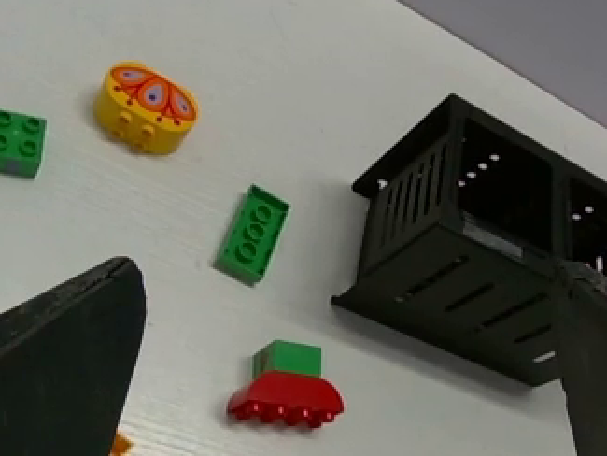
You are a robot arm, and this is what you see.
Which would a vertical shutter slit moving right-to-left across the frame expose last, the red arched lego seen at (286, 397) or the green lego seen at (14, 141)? the green lego
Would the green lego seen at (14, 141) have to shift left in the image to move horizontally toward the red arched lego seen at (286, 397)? no
